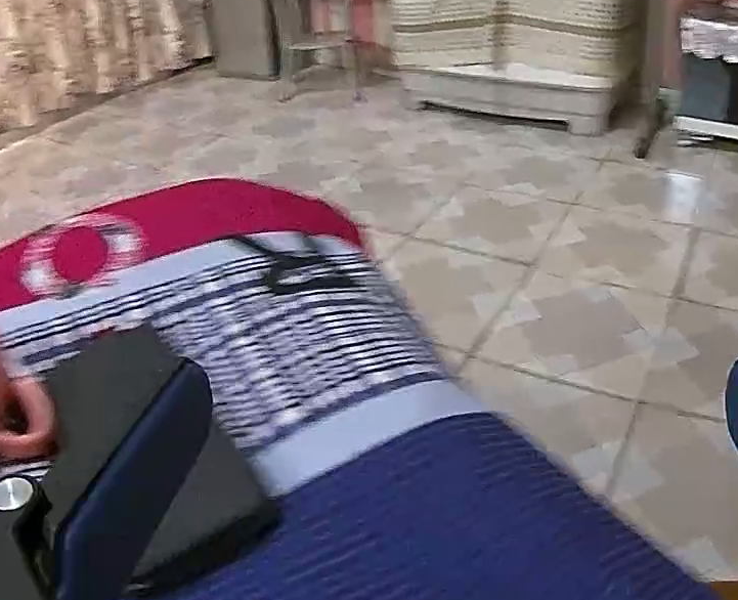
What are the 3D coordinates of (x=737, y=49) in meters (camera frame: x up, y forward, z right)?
(0.678, 1.453, 1.027)

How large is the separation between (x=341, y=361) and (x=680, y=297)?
1.018 metres

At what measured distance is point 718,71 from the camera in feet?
5.052

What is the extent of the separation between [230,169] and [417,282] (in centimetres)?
81.3

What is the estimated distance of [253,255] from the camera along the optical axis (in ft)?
1.321

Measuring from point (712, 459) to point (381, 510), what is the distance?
0.765m

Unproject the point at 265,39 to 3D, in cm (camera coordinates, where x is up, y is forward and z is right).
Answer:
(106.7, 247.4, -45.9)

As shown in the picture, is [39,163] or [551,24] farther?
[39,163]

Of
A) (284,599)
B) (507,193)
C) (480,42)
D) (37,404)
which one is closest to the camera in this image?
(284,599)

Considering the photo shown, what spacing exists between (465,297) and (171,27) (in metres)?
2.108

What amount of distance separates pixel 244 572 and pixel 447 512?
0.085 meters

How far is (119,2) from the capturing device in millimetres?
2328

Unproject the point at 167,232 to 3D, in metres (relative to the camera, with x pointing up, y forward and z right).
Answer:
(0.042, 0.417, -0.139)

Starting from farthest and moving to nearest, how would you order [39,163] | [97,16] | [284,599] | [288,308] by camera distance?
[97,16] > [39,163] > [288,308] > [284,599]

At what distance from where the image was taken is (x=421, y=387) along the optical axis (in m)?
0.308

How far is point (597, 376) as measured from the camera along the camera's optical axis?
99.9cm

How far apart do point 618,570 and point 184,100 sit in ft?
8.322

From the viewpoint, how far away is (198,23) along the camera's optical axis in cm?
265.6

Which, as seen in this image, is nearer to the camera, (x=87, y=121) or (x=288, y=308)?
(x=288, y=308)

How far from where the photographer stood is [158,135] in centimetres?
211.5

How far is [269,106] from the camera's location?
225.6 centimetres

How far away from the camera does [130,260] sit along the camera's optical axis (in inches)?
15.48

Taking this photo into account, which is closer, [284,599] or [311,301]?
[284,599]
